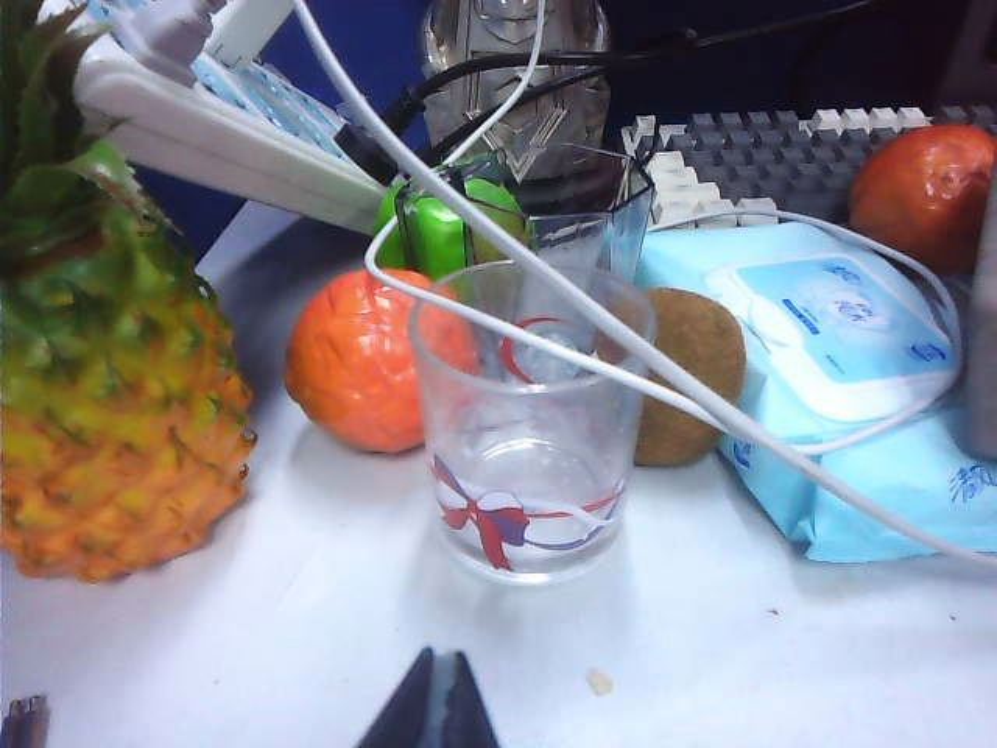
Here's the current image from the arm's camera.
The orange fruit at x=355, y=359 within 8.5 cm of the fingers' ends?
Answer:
No.
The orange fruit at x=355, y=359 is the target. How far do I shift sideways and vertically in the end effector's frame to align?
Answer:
Left 5.0 cm, down 4.3 cm.
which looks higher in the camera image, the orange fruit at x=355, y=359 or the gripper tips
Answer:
The orange fruit at x=355, y=359.
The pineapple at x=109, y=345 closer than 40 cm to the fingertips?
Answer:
Yes.
